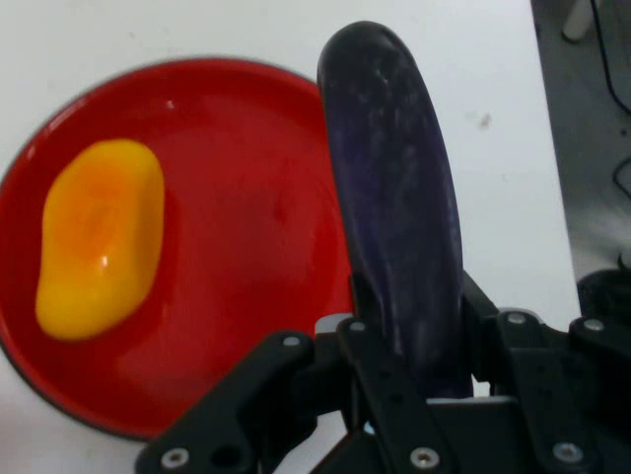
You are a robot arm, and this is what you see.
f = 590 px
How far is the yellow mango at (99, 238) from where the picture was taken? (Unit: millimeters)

326

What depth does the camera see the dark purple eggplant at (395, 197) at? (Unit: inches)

7.0

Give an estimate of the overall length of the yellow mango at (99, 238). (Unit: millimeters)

114

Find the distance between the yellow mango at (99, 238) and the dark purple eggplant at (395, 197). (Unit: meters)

0.206

